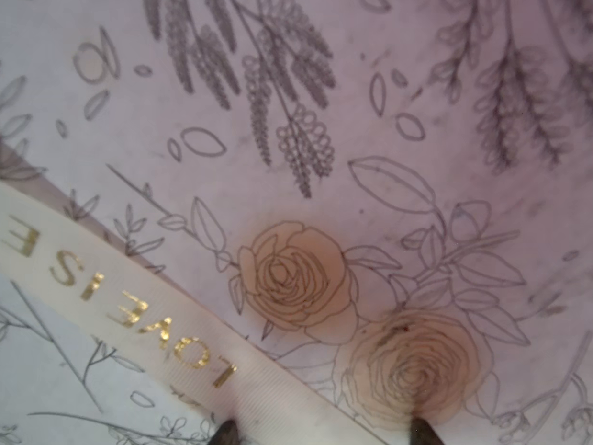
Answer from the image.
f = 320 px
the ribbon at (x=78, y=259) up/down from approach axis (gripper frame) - up by 53 mm
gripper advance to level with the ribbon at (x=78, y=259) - 6 mm
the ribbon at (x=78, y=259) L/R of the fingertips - left
